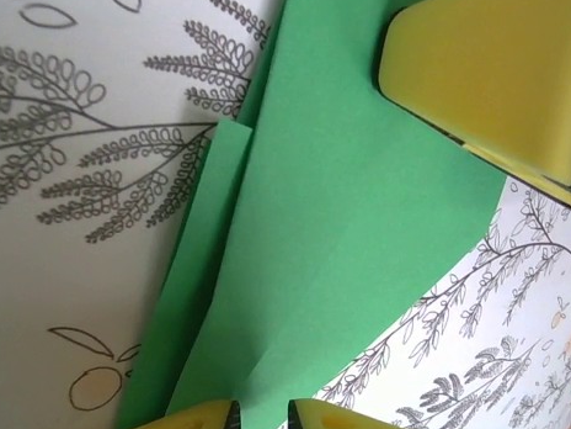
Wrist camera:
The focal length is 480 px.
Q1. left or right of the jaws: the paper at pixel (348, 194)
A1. right

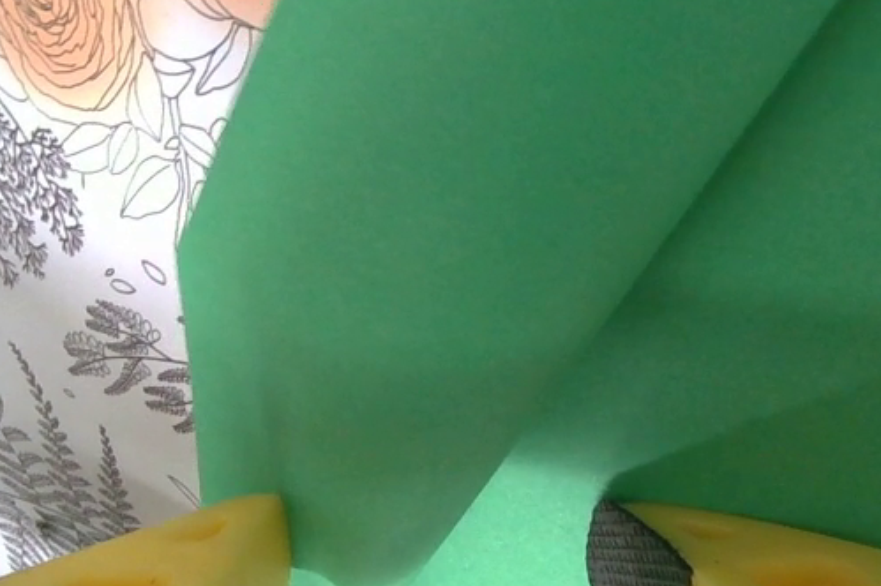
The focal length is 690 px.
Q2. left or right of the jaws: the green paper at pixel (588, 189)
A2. right

